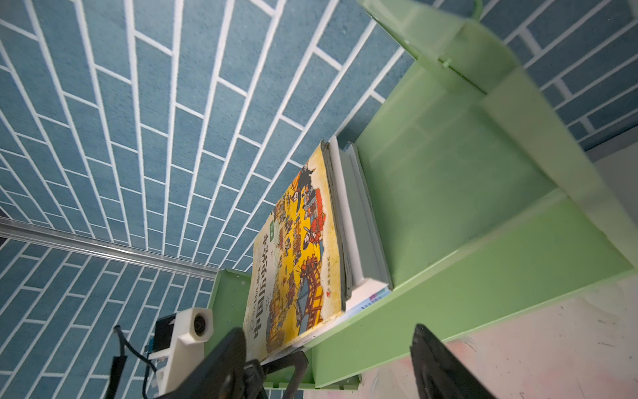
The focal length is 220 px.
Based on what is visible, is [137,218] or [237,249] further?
[237,249]

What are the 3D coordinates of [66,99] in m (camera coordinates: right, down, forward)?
(-0.330, -0.130, 0.290)

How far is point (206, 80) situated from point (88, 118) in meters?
0.194

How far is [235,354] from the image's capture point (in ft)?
0.277

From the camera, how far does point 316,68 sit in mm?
257

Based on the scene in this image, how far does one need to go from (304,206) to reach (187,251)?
0.574m

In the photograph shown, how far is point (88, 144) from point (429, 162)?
483 mm

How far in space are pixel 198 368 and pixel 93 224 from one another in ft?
2.338

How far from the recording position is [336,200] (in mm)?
212

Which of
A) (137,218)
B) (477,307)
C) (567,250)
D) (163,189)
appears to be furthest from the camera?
(137,218)

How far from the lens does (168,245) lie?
63.3cm

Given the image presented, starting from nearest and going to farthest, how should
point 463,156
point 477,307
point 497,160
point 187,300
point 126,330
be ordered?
point 497,160 < point 463,156 < point 477,307 < point 126,330 < point 187,300

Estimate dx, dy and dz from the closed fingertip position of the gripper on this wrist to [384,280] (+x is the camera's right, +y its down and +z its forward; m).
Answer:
(0.046, 0.001, 0.073)

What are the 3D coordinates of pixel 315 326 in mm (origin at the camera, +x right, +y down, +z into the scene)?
(-5, 82, 165)

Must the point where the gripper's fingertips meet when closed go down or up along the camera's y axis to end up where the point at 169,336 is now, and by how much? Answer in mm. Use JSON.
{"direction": "down", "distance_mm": 56}

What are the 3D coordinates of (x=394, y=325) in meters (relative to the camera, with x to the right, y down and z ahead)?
(0.108, 0.165, 0.337)

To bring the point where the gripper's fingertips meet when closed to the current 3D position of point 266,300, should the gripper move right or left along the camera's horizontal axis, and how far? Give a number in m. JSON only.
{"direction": "left", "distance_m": 0.067}

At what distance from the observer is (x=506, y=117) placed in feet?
0.247

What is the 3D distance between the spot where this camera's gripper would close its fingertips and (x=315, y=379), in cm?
45.7

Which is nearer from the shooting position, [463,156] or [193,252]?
[463,156]

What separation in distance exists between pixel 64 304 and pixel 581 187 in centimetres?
90.7

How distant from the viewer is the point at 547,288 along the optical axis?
0.209 meters

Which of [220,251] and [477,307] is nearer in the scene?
[477,307]

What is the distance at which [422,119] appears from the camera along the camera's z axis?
205 mm

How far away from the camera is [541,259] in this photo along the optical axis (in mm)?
219

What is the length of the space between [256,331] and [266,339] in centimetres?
3.9

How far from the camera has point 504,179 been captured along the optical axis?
0.129m
